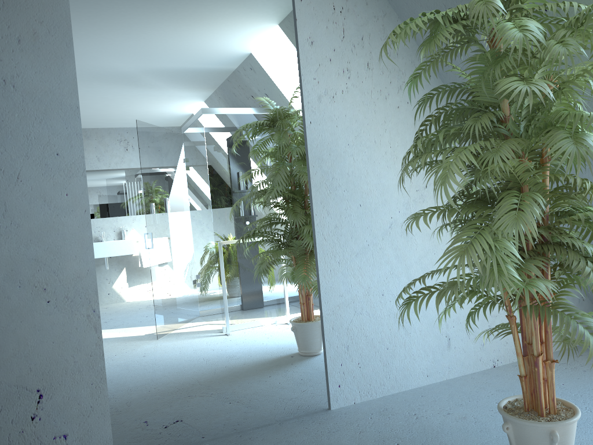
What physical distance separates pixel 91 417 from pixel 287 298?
1062mm

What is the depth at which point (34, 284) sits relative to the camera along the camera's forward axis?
2.21 m

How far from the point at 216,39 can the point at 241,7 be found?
0.22 m

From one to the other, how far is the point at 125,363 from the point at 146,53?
1.45 meters

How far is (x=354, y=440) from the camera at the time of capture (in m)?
2.37

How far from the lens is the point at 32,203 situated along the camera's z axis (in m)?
2.21

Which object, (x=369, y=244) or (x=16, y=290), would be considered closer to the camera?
(x=16, y=290)

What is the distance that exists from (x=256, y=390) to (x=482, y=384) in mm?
1307

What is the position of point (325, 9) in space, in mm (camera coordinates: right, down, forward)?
(158, -1150, 2775)

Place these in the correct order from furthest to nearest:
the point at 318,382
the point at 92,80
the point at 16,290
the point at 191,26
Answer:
the point at 318,382 → the point at 191,26 → the point at 92,80 → the point at 16,290

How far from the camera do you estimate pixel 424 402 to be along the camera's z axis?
274 centimetres

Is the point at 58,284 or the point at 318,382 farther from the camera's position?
the point at 318,382

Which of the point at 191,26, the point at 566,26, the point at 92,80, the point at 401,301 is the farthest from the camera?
the point at 401,301

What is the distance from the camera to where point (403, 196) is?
295cm

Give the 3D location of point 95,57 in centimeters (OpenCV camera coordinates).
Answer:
(-91, -75, 233)

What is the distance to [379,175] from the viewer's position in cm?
289

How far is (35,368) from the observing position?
7.24 feet

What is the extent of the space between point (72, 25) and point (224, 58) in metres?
0.70

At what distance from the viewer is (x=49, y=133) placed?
7.36 feet

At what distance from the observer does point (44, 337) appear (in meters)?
2.22

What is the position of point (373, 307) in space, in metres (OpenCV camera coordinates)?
(0.43, 0.48, 2.86)

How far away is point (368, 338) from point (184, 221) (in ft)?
3.93

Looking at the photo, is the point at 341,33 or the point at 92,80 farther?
the point at 341,33
